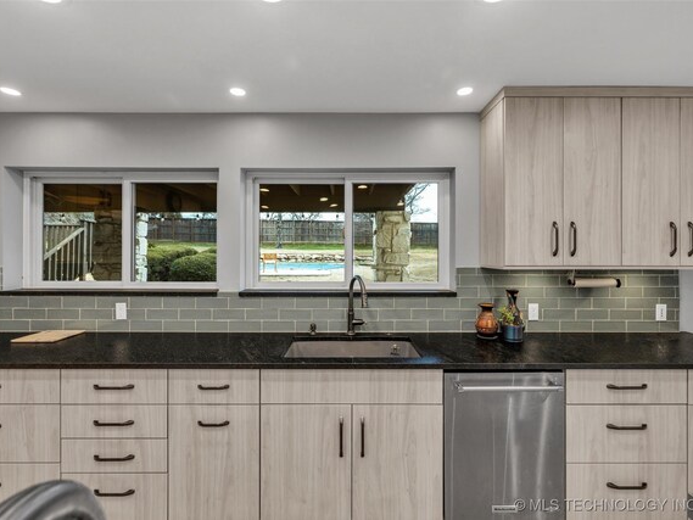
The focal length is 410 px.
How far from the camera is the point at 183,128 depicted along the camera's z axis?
8.53ft

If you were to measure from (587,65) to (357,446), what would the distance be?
2.16 metres

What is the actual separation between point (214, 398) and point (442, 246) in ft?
5.63

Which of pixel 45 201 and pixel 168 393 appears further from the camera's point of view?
pixel 45 201

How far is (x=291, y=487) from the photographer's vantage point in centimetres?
192

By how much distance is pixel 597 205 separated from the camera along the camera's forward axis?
89.1 inches

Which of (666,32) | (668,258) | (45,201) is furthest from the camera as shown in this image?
(45,201)

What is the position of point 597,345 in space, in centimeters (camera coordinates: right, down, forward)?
(141, 48, 229)

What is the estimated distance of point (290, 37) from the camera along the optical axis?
5.68 ft

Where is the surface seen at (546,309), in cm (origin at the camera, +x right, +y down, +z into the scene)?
(128, 32, 260)

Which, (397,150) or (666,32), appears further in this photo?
(397,150)

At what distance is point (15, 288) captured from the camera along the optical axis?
8.79ft

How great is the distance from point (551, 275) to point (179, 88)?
8.15 ft

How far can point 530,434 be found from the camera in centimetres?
190

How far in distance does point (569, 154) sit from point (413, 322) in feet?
4.37

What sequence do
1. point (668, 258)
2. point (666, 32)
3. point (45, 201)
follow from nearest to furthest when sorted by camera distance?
point (666, 32), point (668, 258), point (45, 201)

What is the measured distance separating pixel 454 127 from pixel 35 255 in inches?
116

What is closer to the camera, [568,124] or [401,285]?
[568,124]

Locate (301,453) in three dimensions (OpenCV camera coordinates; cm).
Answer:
(-21, 92, 192)

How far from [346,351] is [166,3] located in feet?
6.42

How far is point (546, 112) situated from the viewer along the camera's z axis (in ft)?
7.42

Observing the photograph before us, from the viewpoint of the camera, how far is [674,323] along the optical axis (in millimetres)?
2589

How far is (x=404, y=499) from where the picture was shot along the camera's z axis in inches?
75.9
